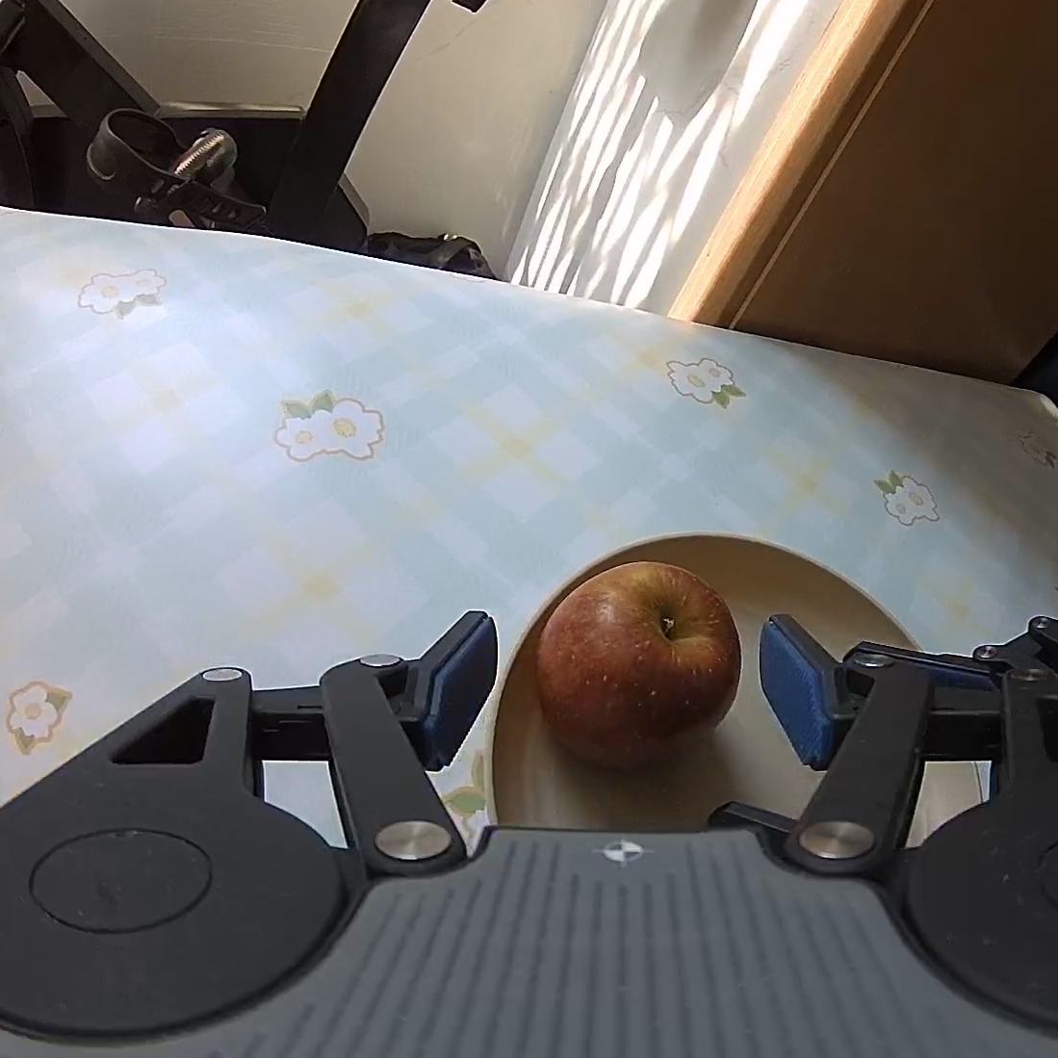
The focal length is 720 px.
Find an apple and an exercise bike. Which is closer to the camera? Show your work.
Apple: at (640, 651), depth ≈ 16.5 cm
Exercise bike: at (68, 147), depth ≈ 53.6 cm
Comparison: 16.5 < 53.6
Closer to the camera: apple
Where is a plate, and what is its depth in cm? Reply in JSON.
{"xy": [539, 786], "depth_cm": 20.4}
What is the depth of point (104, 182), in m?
0.413
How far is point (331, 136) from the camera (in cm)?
62.3
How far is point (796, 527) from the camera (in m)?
0.334
